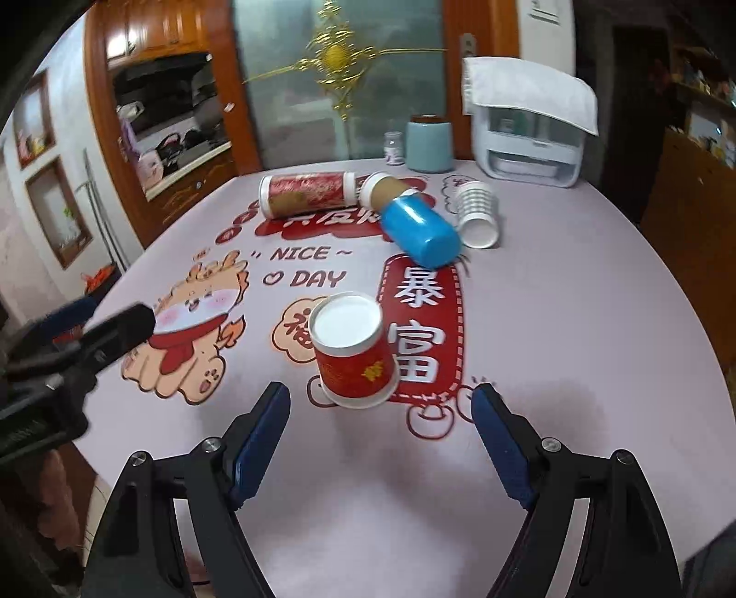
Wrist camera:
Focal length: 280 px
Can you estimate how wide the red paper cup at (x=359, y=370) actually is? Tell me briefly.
About 2.1 inches across.
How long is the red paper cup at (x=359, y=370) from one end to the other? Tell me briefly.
Around 3.8 inches, longest side.
